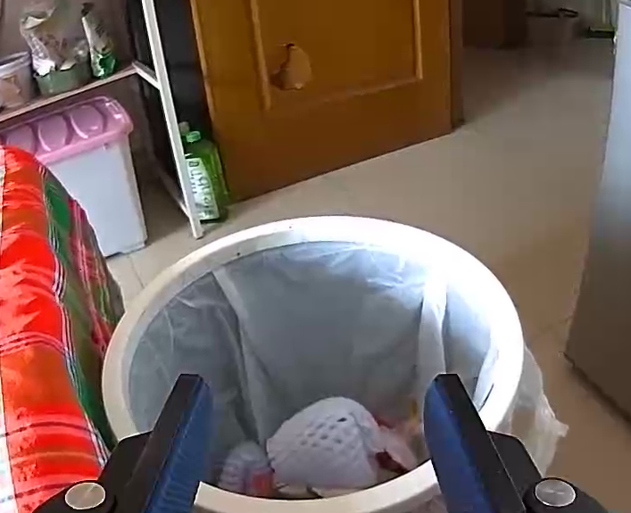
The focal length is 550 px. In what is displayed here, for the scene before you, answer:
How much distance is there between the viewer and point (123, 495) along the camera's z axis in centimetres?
7.6

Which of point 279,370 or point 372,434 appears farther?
point 279,370

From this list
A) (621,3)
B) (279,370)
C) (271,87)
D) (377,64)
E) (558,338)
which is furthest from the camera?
(377,64)

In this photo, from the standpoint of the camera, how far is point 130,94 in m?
1.46

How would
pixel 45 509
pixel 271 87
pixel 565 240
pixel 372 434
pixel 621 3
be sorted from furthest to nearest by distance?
pixel 271 87
pixel 565 240
pixel 621 3
pixel 372 434
pixel 45 509

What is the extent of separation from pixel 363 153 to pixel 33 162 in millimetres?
1163

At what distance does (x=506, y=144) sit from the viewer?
5.385 feet

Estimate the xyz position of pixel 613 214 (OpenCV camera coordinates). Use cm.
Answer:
(39.2, -5.5, 64.8)

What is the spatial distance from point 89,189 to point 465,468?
3.952 ft

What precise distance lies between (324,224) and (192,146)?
95.7 centimetres

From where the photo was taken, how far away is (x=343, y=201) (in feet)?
4.64

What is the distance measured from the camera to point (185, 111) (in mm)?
1372

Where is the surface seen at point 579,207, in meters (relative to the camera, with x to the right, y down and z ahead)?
(0.682, -0.126, 1.302)

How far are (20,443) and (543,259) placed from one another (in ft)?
3.69

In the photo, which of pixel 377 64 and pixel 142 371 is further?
pixel 377 64

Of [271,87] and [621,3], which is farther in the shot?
[271,87]

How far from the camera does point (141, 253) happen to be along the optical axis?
129.0 centimetres

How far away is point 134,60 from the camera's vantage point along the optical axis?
1347mm

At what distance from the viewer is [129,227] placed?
49.41 inches

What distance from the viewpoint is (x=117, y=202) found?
3.957 ft

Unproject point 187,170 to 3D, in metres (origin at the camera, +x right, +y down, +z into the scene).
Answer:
(-0.294, -0.197, 1.233)

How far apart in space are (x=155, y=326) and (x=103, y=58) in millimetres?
1151

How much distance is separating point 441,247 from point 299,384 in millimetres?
162
